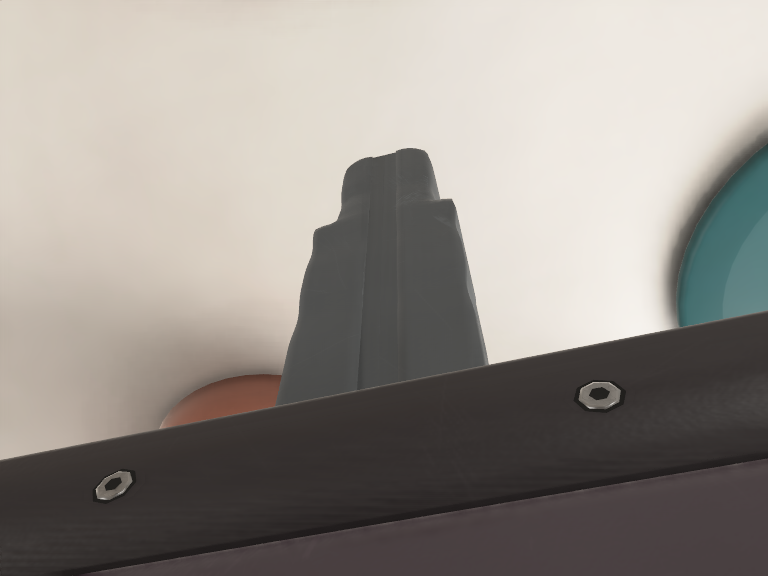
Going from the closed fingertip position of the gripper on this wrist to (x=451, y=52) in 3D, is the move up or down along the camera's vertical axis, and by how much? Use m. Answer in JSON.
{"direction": "up", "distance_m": 0.057}

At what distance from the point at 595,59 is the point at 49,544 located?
22.7cm

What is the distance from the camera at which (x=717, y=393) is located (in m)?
0.06

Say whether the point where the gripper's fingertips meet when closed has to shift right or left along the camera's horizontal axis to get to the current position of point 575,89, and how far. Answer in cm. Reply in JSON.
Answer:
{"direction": "right", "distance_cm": 6.4}

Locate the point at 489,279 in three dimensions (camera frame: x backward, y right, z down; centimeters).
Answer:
(-28.7, 4.3, -0.3)

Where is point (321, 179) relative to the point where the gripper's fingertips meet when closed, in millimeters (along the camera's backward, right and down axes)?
(-84, -27, -17)

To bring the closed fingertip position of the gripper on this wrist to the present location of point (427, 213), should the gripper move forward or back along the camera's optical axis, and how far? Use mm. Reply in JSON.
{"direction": "back", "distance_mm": 45}

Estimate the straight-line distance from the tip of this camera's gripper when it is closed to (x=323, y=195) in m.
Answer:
0.09

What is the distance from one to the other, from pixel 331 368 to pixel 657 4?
7.66 inches

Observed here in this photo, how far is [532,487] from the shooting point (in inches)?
2.38

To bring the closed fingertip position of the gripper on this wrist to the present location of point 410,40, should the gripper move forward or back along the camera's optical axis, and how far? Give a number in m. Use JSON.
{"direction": "forward", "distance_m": 0.058}

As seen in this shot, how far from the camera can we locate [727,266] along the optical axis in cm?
26.6

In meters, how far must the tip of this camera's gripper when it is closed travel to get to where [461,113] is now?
0.08

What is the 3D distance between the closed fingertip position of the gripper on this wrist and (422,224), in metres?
0.05

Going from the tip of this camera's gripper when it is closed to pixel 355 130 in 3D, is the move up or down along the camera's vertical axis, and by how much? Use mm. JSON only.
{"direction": "up", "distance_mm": 34}

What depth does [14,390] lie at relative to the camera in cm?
32.5

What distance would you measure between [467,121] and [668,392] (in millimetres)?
201

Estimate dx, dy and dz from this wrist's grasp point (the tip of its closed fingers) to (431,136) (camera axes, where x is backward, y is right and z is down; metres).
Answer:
(-0.074, 0.014, -0.031)

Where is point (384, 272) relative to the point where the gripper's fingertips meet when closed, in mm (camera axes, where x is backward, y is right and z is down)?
(60, -3, 21)

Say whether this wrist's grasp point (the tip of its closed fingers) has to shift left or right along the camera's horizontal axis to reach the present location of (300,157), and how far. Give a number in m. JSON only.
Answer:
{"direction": "left", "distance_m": 0.034}
